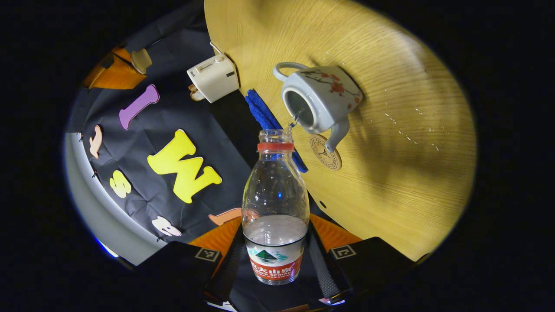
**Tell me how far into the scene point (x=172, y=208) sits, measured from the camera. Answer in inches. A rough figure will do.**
about 22 in

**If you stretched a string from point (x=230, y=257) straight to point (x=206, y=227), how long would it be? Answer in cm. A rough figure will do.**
about 80 cm

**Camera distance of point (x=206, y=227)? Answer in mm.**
about 649 mm

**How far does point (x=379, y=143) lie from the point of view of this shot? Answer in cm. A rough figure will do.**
about 15 cm

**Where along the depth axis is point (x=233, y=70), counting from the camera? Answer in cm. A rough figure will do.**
about 35 cm

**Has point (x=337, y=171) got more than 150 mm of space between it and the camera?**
yes

